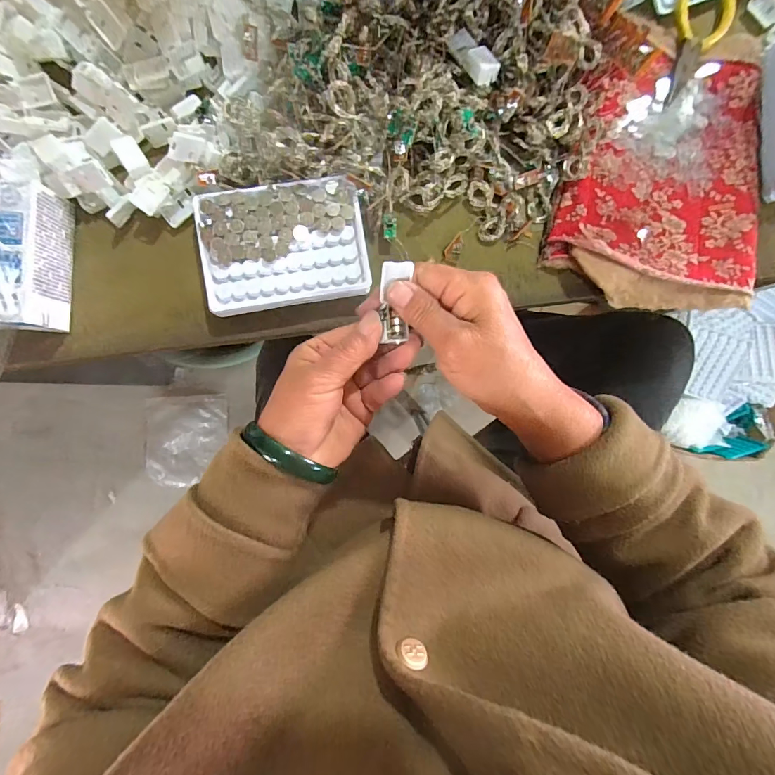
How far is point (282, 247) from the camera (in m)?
0.309
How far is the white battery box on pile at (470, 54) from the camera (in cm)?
30.8
